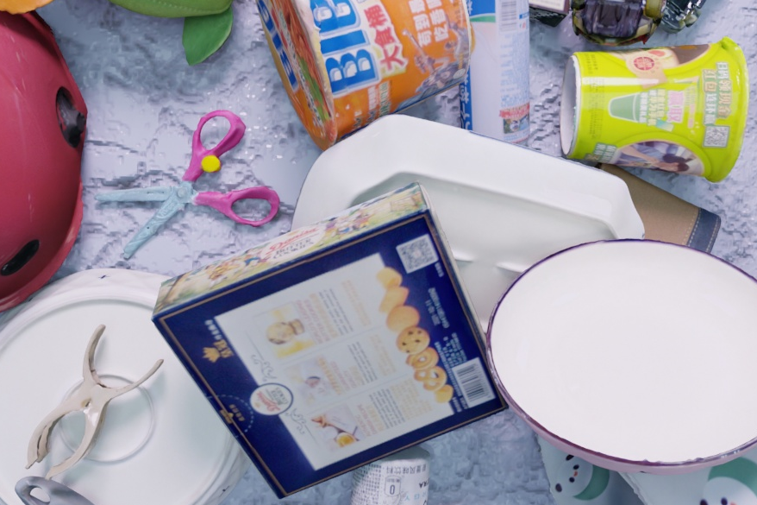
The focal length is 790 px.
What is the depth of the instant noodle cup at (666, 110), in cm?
61.0
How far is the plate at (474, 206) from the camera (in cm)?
56.7
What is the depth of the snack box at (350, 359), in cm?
53.2
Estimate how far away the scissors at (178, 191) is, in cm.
58.8
